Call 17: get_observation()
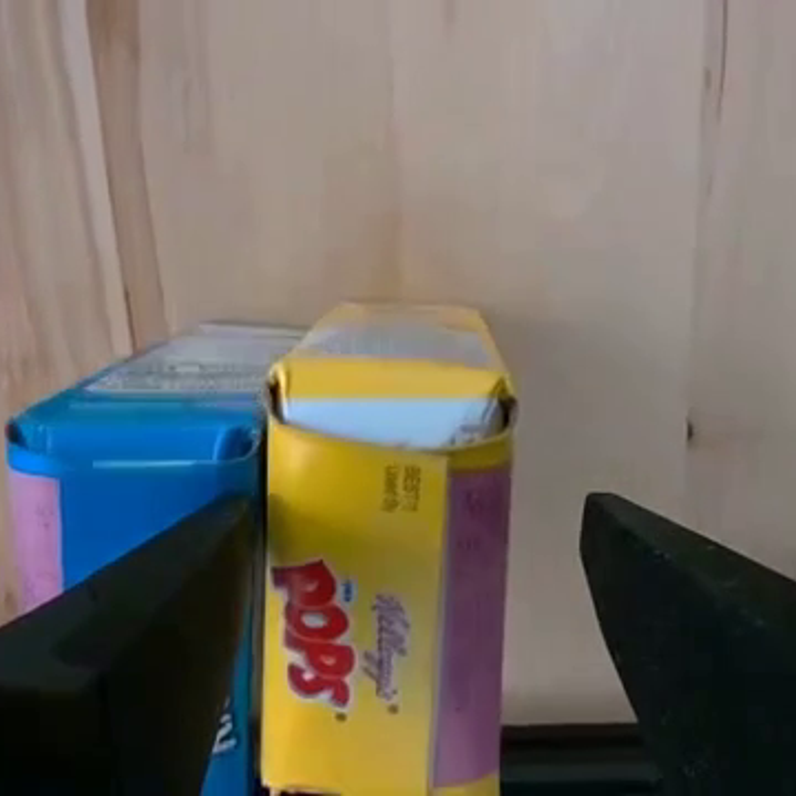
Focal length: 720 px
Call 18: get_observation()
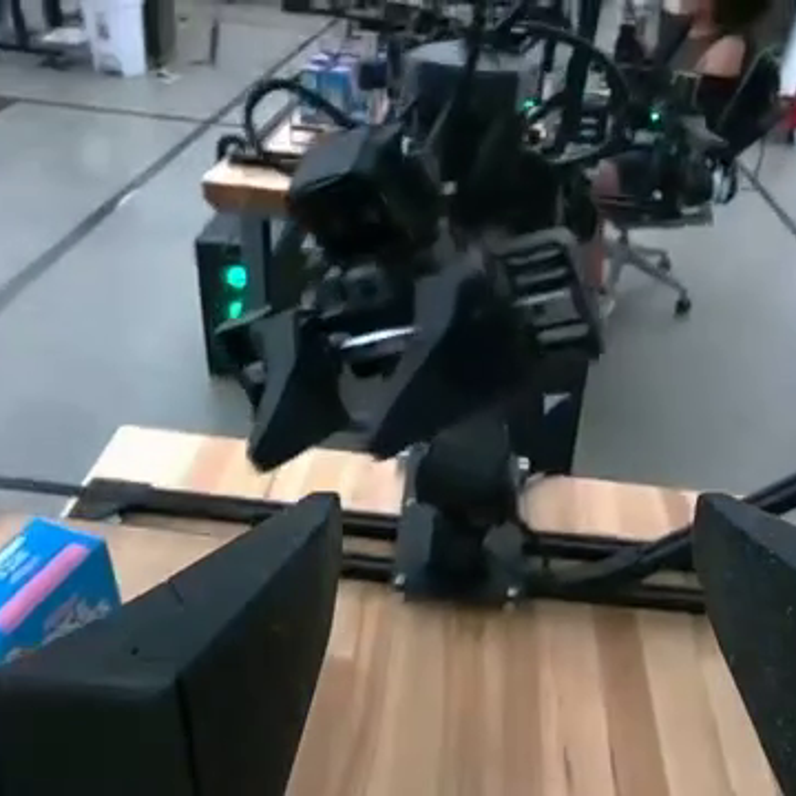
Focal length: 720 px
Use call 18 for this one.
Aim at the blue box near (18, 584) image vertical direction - Down
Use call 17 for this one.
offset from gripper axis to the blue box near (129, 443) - Left: 47 millimeters and up: 10 millimeters
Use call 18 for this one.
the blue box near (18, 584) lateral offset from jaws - Left: 213 millimeters
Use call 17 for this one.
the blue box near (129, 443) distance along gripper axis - 9 millimeters
